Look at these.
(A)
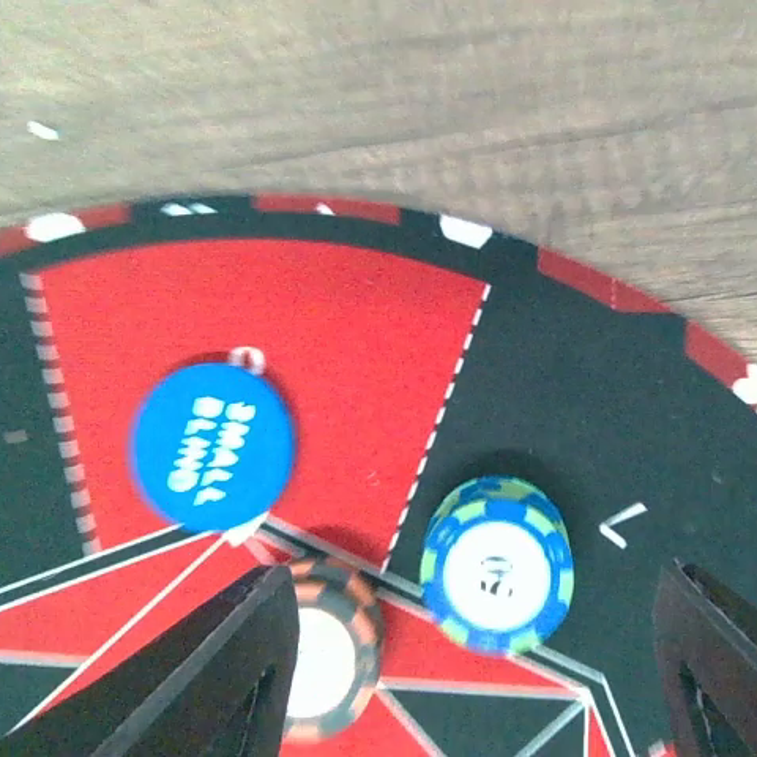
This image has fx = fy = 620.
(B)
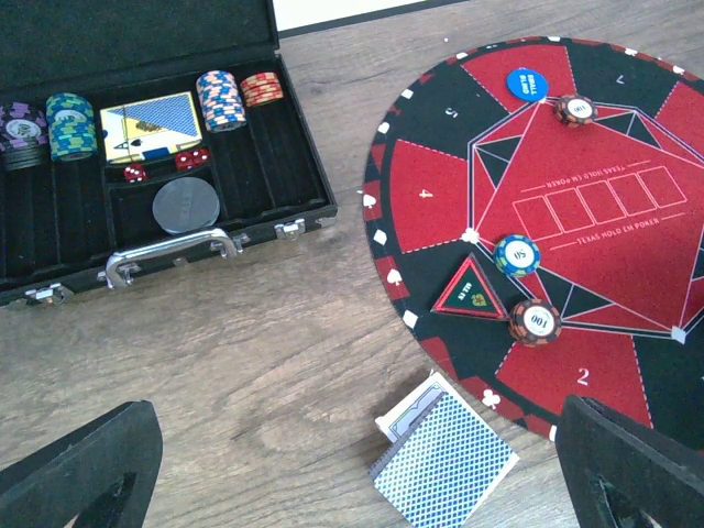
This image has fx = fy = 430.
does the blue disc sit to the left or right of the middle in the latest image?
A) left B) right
B) right
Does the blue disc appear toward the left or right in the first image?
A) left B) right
A) left
